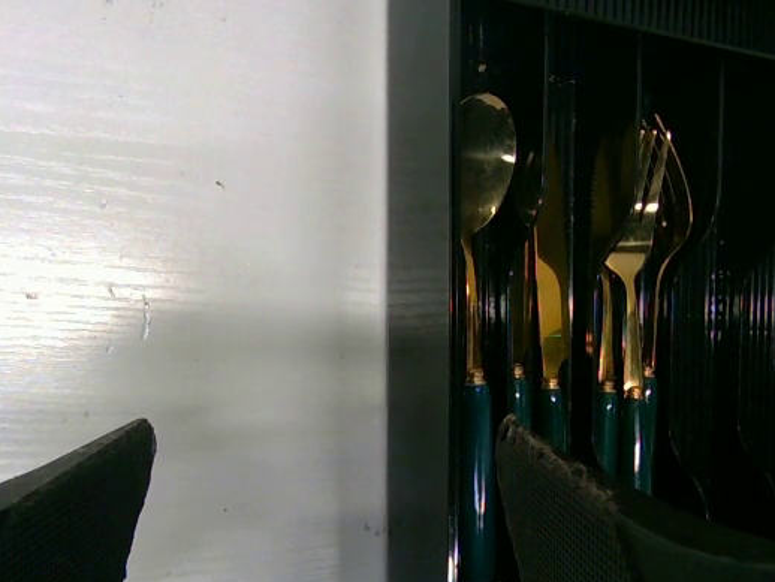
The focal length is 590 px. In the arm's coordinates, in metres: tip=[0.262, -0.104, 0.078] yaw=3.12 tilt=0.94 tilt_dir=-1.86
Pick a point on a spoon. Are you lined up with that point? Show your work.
Spoon: at (486, 127)
Spot straight below the gripper: (263, 410)
Offset right in the picture: about 0.066 m
Offset up in the picture: about 0.097 m
Picture right, in the arm's axes = (cos(yaw), sin(yaw)) = (cos(3.12), sin(3.12)) = (-1.000, 0.022)
Picture up, in the arm's axes = (-sin(yaw), cos(yaw)) = (-0.022, -1.000)
Move = offset right * picture right + offset up * picture up = 0.066 * (-1.000, 0.022) + 0.097 * (-0.022, -1.000) = (-0.068, -0.096) m
New position = tip + move = (0.262, -0.104) + (-0.068, -0.096) = (0.194, -0.200) m
Length of the move = sqrt((-0.068)^2 + (-0.096)^2) = 0.118 m
Lined up (within 0.02 m)? 0.118 >= 0.02, so no
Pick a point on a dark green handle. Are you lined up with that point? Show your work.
Dark green handle: at (481, 497)
Spot straight below the gripper: (263, 410)
Offset right in the picture: about 0.078 m
Offset up in the picture: about -0.032 m
Picture right, in the arm's axes = (cos(yaw), sin(yaw)) = (cos(3.12), sin(3.12)) = (-1.000, 0.022)
Picture up, in the arm's axes = (-sin(yaw), cos(yaw)) = (-0.022, -1.000)
Move = offset right * picture right + offset up * picture up = 0.078 * (-1.000, 0.022) + (-0.032) * (-0.022, -1.000) = (-0.077, 0.034) m
New position = tip + move = (0.262, -0.104) + (-0.077, 0.034) = (0.185, -0.070) m
Length of the move = sqrt((-0.077)^2 + 0.034^2) = 0.084 m
Lined up (within 0.02 m)? 0.084 >= 0.02, so no
